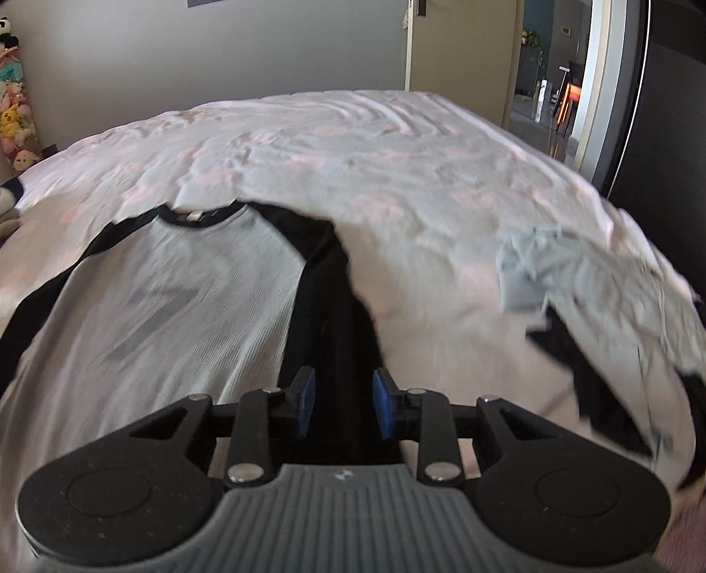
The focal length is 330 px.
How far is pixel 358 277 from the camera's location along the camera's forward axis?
0.342 meters

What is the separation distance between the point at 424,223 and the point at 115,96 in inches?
80.55

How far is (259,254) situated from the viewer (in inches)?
14.49

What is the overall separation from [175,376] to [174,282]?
13.0 centimetres

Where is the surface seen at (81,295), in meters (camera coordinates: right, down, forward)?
(-0.326, 0.009, 0.306)

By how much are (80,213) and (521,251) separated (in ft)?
2.306

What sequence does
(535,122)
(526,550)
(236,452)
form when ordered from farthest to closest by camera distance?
1. (535,122)
2. (236,452)
3. (526,550)

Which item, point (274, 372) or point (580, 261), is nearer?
point (274, 372)

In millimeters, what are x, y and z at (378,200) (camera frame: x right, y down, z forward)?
(36, -118, 452)

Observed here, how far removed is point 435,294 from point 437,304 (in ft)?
0.049

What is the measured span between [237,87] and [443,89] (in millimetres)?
1180

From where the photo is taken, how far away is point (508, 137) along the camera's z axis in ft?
2.331

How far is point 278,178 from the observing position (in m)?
0.501

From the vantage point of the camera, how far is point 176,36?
1.267m

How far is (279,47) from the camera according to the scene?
147.2 centimetres

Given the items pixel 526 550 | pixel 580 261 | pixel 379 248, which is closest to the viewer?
pixel 526 550

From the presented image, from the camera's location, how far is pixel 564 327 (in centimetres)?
26.7

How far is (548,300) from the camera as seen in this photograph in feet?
0.948

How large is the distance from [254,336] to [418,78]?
72.97 inches

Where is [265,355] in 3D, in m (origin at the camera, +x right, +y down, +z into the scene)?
(-0.072, 0.056, 0.266)

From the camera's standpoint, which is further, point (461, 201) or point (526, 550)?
point (461, 201)

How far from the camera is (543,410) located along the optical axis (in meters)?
0.225

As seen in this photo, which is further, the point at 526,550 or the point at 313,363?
the point at 313,363
